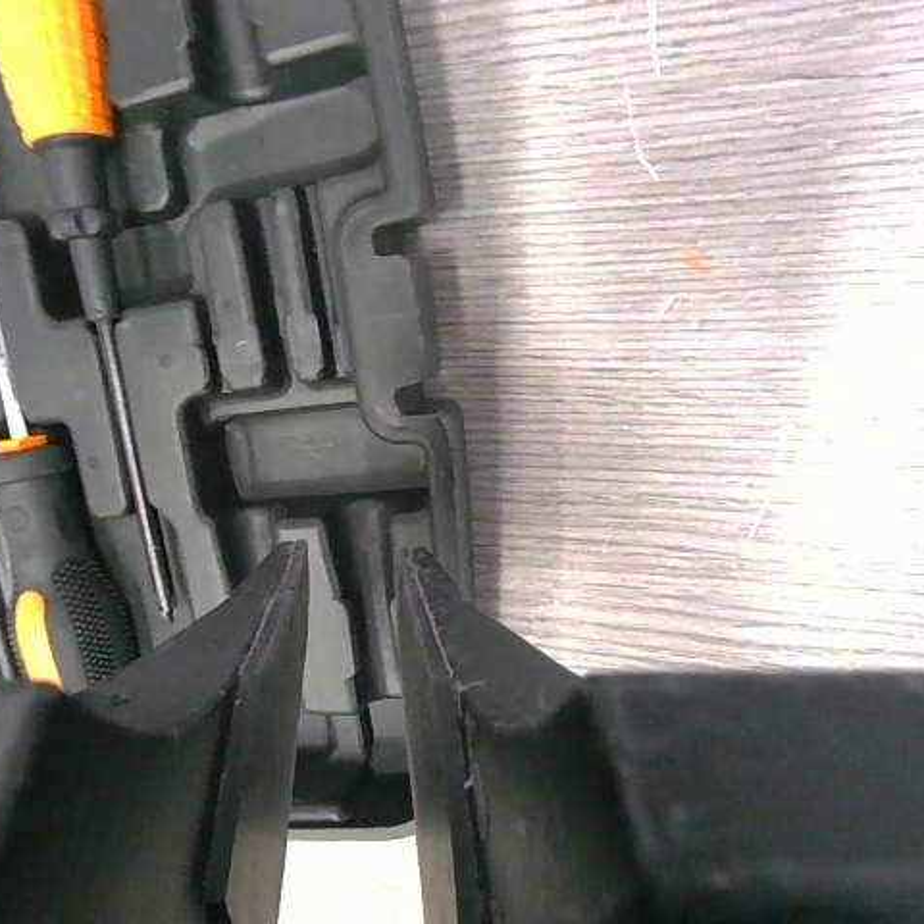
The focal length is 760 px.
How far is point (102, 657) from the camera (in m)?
0.206
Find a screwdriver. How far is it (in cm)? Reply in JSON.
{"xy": [70, 626], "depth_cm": 20.4}
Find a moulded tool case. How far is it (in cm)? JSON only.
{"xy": [270, 191], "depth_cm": 17.0}
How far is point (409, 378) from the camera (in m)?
0.164
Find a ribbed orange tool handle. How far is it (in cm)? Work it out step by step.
Position in the image: (49, 43)
Edges: (1, 73), (106, 63)
Size in pixels = √((106 - 1)² + (73 - 63)²) = 105 px
True size ≈ 2.4 cm
Depth = focal length × true size / size in pixels = 760 × 2.4 / 105 = 17.4 cm
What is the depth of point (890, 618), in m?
0.170
